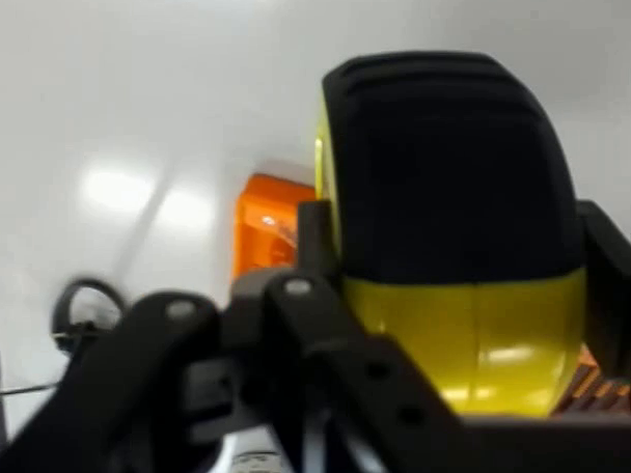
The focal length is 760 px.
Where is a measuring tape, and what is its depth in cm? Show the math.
Pixel: (448, 169)
Opposite edges: (338, 265), (576, 206)
Apparent span = sqrt((576 - 338)^2 + (265 - 206)^2) = 245 px
Actual span ≈ 4.6 cm
Distance = focal length * actual span / apparent span = 760 * 4.6 / 245 = 14.3 cm
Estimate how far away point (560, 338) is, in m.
0.135
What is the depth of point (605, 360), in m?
0.139
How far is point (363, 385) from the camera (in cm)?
9.3
